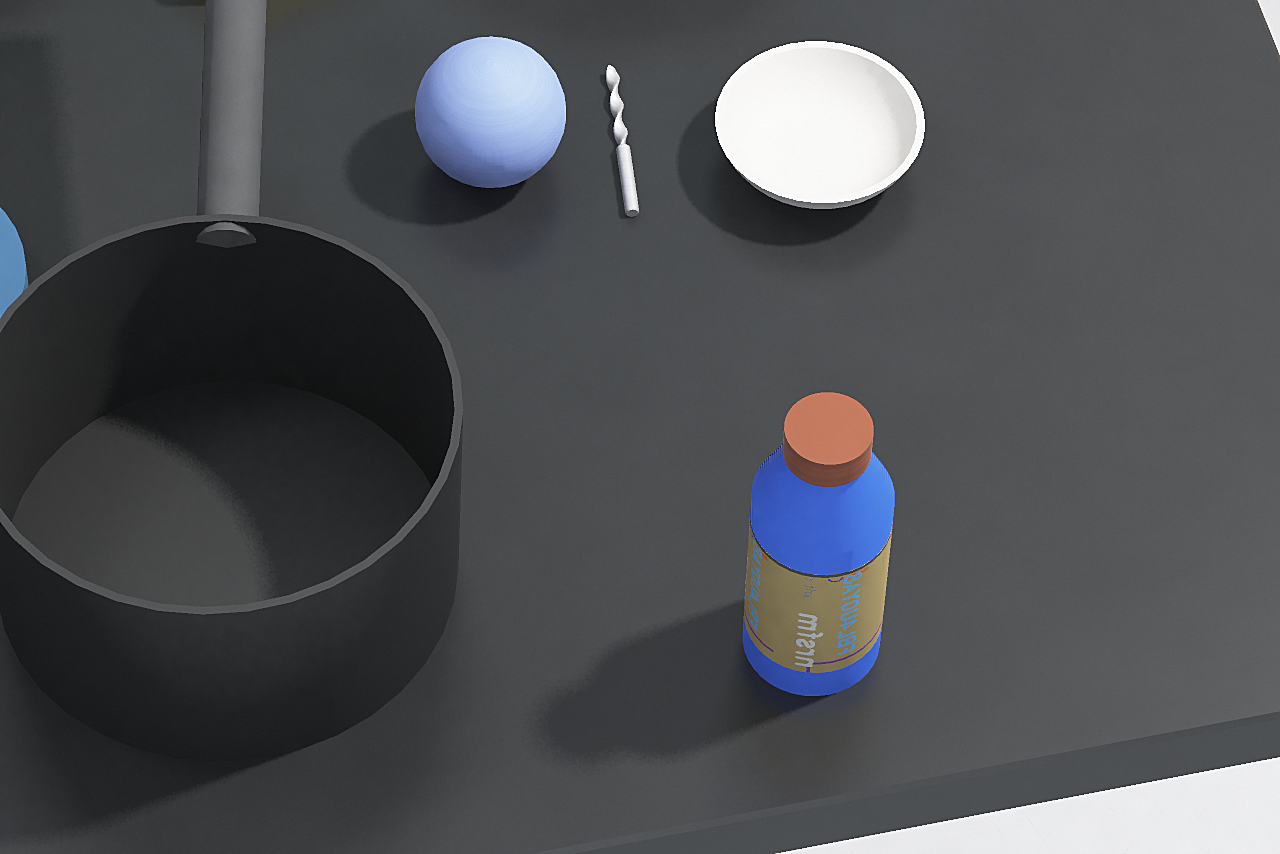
Query: How far would I have to move to get from the bottle at (x=818, y=550) to point (x=1050, y=327) in a straight line, in meters? Number only.
Result: 0.21
Query: Tell me how far into the scene the ball at (x=490, y=112) sits, measured from the camera. In meters, please. Number only.
Result: 1.86
Query: The bowl at (x=819, y=124) and the ball at (x=490, y=112): distance, in meters? Number only.
Result: 0.14
Query: Distance of the bottle at (x=818, y=550) from the lens, in meters? Number only.
Result: 1.69
